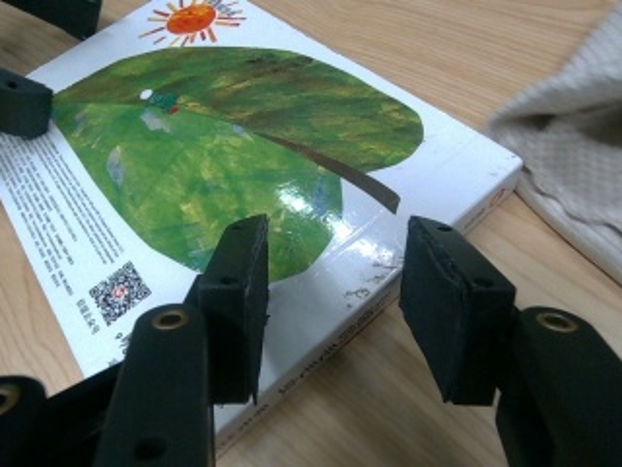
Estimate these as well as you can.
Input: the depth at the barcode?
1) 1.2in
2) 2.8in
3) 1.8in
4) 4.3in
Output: 4
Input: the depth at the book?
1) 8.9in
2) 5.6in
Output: 2
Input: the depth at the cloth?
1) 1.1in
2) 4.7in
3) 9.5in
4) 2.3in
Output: 2
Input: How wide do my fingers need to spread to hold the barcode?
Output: 0.5in
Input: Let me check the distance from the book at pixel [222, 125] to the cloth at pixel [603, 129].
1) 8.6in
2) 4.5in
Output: 2
